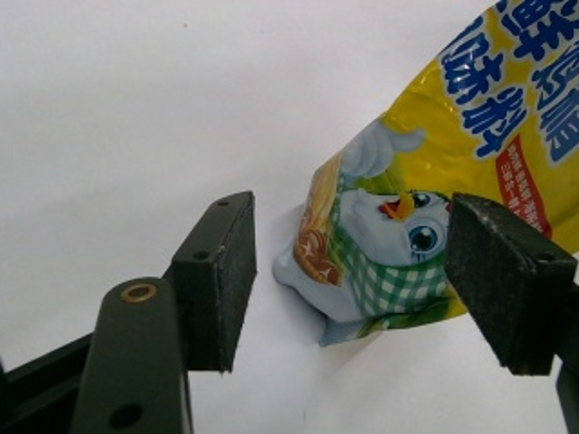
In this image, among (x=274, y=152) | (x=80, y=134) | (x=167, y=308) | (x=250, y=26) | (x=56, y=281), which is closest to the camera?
(x=167, y=308)

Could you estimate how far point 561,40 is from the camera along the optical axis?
0.12 m

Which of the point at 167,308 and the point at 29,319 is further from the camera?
the point at 29,319

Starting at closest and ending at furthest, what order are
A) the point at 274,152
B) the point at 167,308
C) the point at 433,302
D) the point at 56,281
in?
the point at 167,308, the point at 433,302, the point at 56,281, the point at 274,152

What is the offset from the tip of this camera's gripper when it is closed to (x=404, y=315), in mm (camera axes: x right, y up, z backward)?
(24, -29, -26)

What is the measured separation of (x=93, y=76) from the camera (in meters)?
0.21

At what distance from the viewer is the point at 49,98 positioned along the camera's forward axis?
19.2 centimetres

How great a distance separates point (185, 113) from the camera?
0.22 m

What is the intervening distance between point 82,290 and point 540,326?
0.16 metres

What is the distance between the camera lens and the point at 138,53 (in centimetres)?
22.4

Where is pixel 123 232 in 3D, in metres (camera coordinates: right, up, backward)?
(-0.073, -0.007, -0.177)

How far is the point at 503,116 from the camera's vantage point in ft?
0.43

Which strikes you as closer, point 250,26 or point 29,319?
point 29,319

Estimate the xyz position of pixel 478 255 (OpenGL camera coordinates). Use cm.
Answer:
(4.2, -0.9, -8.5)

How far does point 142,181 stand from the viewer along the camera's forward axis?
19.1 centimetres

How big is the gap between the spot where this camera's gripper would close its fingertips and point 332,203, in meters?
0.06

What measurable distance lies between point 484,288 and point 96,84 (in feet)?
0.67

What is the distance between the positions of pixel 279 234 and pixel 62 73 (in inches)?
5.32

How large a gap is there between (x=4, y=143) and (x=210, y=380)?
135 millimetres

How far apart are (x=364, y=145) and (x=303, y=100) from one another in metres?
0.12

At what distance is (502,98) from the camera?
0.13 meters

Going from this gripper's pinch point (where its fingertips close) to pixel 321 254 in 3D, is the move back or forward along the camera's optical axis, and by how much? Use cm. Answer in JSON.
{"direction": "forward", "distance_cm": 5.8}

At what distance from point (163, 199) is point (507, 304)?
0.16 metres

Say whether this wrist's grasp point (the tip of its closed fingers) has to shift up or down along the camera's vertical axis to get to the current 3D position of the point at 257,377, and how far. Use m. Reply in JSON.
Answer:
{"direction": "down", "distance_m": 0.063}

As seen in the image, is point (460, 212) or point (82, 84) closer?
point (460, 212)

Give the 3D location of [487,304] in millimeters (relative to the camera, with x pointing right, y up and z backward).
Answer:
(42, -19, -81)

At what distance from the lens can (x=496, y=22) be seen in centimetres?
13.4
